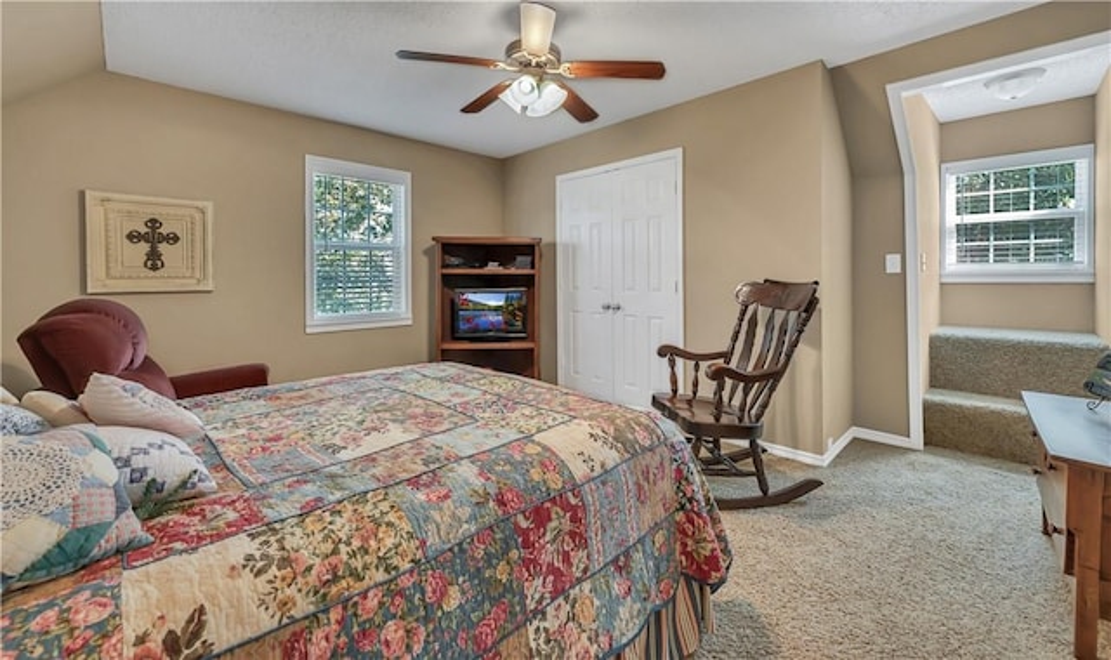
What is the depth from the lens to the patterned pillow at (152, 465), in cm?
94.3
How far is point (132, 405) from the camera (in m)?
1.16
